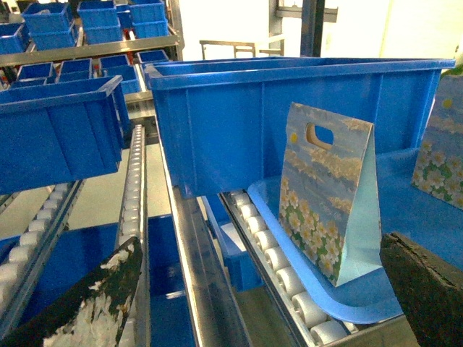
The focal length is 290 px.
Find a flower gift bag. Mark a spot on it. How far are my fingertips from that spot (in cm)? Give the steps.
Where the fingertips would meet: at (262, 246), depth ≈ 10.0 cm
Flower gift bag: at (328, 194), depth ≈ 26.1 cm
Forward = object depth - fingertip depth = 26.1 - 10.0 = 16.1 cm
Right of the fingertips ≈ 7.3 cm
Down from the fingertips ≈ -1.0 cm
Distance = √(forward² + right² + down²) = √(16.1² + 7.3² + (-1.0)²) = 17.7 cm
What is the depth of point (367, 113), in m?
0.453
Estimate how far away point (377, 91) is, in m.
0.441
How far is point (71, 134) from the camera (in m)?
0.553
